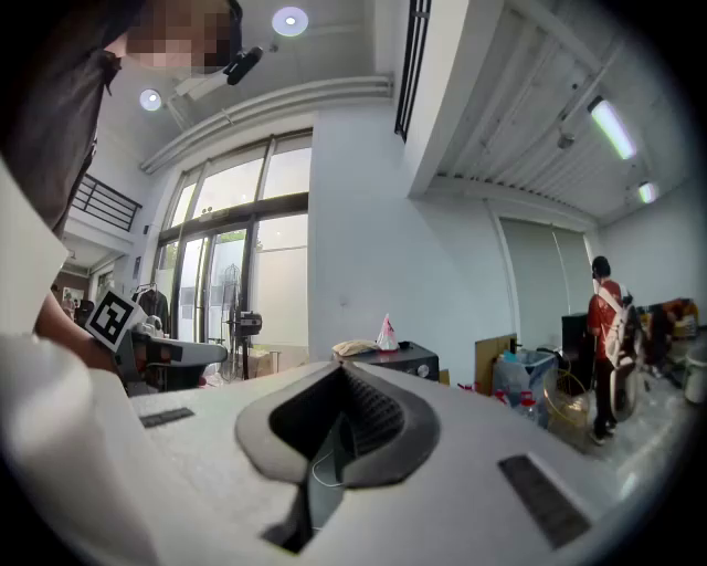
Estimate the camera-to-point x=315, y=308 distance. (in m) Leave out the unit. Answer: 1.61
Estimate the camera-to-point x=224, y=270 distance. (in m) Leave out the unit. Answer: 2.09
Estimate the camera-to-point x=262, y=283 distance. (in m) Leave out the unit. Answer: 2.05
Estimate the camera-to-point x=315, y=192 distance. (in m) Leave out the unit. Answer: 1.83
